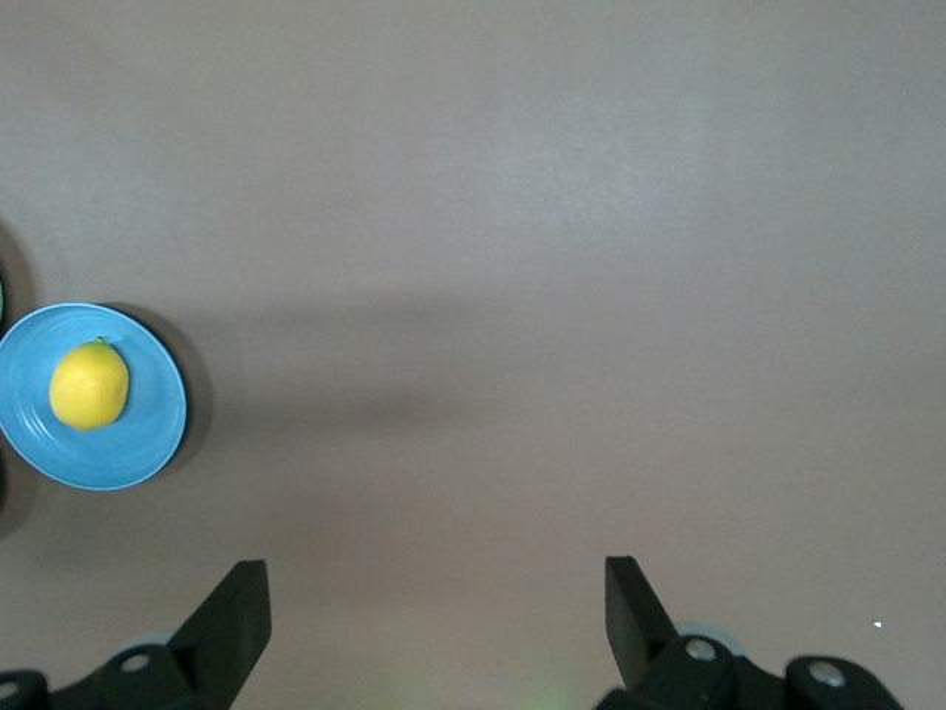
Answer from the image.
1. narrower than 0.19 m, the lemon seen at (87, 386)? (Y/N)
Y.
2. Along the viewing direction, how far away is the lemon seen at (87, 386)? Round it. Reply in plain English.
The camera is separated from the lemon seen at (87, 386) by 54 cm.
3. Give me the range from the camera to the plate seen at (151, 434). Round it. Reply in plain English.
The camera sees the plate seen at (151, 434) at a depth of 59 cm.
